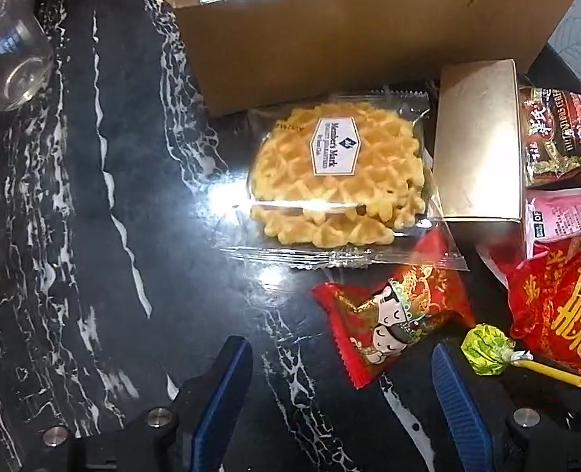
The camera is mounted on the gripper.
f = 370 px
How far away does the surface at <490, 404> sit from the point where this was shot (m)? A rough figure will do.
0.07 m
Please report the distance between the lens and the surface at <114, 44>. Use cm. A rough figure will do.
25 cm
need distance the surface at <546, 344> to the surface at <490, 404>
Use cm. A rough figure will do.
10 cm
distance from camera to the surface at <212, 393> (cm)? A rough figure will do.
9 cm
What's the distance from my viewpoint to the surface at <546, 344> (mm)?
140 mm
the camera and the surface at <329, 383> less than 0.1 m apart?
No
